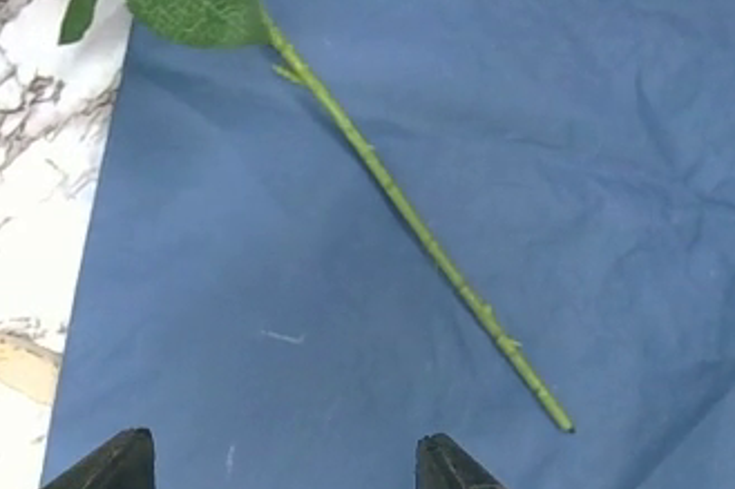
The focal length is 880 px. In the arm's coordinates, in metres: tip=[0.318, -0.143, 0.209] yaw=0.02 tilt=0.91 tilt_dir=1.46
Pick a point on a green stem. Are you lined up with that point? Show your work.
Green stem: pixel (284, 50)
Spot straight below the gripper: (220, 403)
Gap right in the picture ≈ 0.024 m
Gap up in the picture ≈ 0.134 m
Picture right, in the arm's axes = (cos(yaw), sin(yaw)) = (cos(0.02), sin(0.02)) = (1.000, 0.020)
Picture up, in the arm's axes = (-sin(yaw), cos(yaw)) = (-0.020, 1.000)
Move = gap right * picture right + gap up * picture up = 0.024 * (1.000, 0.020) + 0.134 * (-0.020, 1.000) = (0.021, 0.134) m
New position = tip + move = (0.318, -0.143) + (0.021, 0.134) = (0.339, -0.009) m
Length of the move = sqrt(0.021^2 + 0.134^2) = 0.136 m
Lined up (within 0.02 m)? 0.136 >= 0.02, so no
